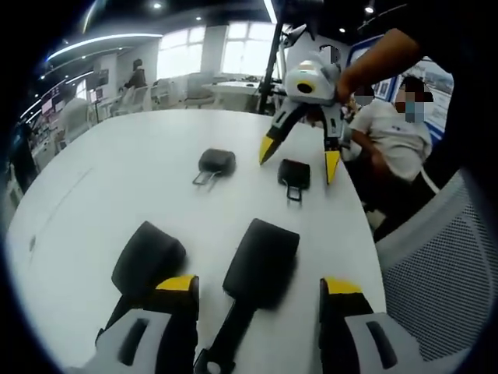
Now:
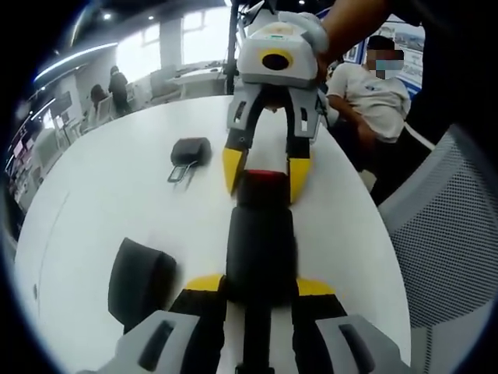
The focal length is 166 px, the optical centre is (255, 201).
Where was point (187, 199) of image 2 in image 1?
[207, 202]
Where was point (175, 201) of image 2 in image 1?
[195, 202]
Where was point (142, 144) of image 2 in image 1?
[172, 143]
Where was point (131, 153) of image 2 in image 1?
[160, 149]
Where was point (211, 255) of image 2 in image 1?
[218, 254]
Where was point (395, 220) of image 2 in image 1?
[391, 257]
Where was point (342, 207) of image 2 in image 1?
[343, 237]
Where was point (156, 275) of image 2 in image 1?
[167, 259]
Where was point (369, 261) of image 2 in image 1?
hidden
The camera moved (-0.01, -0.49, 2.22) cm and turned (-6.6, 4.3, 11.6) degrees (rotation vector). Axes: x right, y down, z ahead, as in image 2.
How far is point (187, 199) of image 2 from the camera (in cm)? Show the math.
Match in image 1: (207, 202)
Lens distortion: small
Corrected for the turn = (207, 202) rotated by (6.6, -4.3, -11.6) degrees = (192, 194)
Parallax in x = 192 - 187 = 5 px, too small to triangulate
Estimated depth ≈ 17.4 cm
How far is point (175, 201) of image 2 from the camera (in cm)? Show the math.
Match in image 1: (195, 202)
Lens distortion: too large to triangulate
Estimated depth ≈ 17.0 cm
